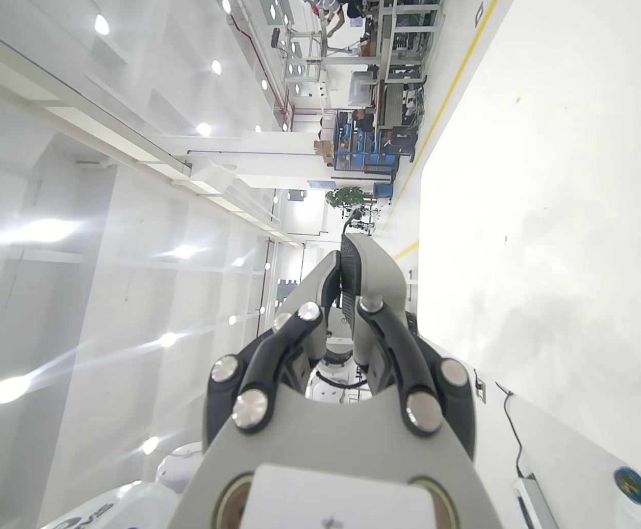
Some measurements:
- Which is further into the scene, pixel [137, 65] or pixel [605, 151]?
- pixel [137, 65]
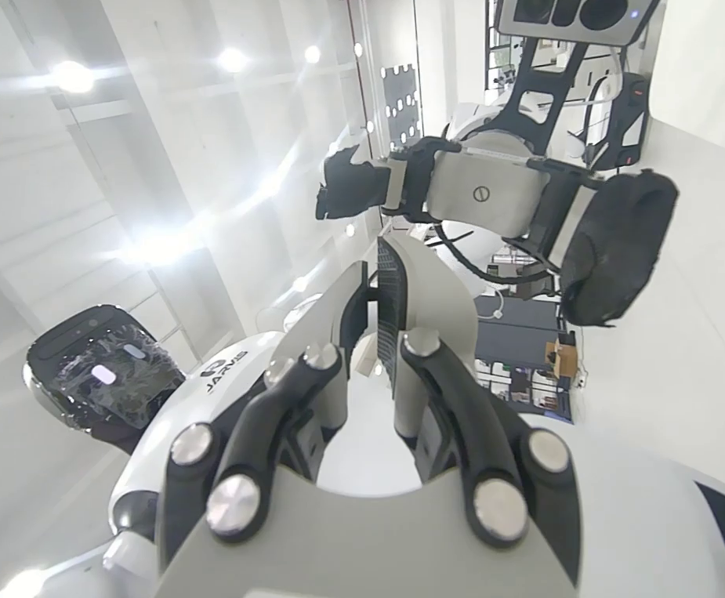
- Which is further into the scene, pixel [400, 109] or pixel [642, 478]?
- pixel [400, 109]
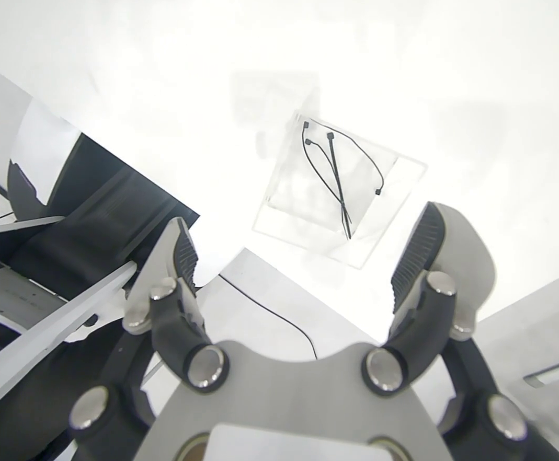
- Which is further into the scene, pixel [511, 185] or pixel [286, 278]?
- pixel [286, 278]
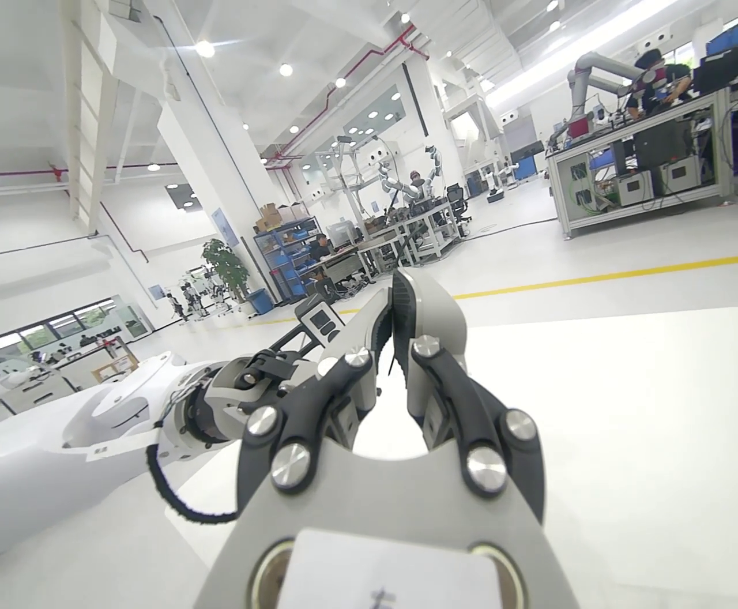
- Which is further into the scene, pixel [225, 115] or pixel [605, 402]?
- pixel [225, 115]
